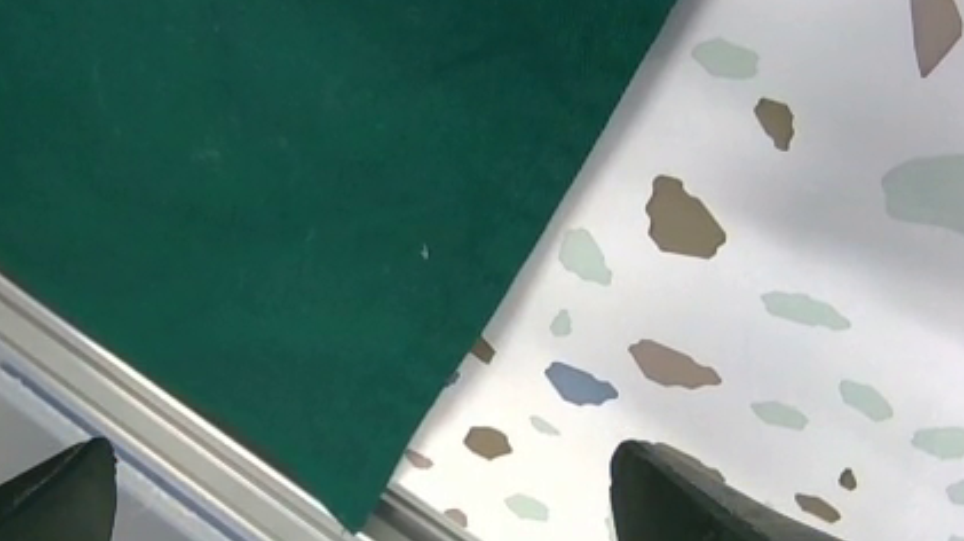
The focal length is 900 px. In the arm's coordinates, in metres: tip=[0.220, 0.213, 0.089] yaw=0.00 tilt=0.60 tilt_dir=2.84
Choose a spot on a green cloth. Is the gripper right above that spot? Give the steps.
Green cloth: pixel (264, 92)
Going straight down, the gripper lands at: (565, 227)
Gap right in the picture ~ -0.080 m
Gap up in the picture ~ 0.014 m
Picture right, in the arm's axes = (cos(yaw), sin(yaw)) = (cos(0.00), sin(0.00)) = (1.000, 0.000)
Picture up, in the arm's axes = (-sin(yaw), cos(yaw)) = (0.000, 1.000)
Move = gap right * picture right + gap up * picture up = -0.080 * (1.000, 0.000) + 0.014 * (0.000, 1.000) = (-0.080, 0.014) m
Goal = tip + move = (0.220, 0.213) + (-0.080, 0.014) = (0.140, 0.227) m
Length of the move = sqrt((-0.080)**2 + 0.014**2) = 0.081 m
Lined up (within 0.02 m)? 0.081 >= 0.02, so no
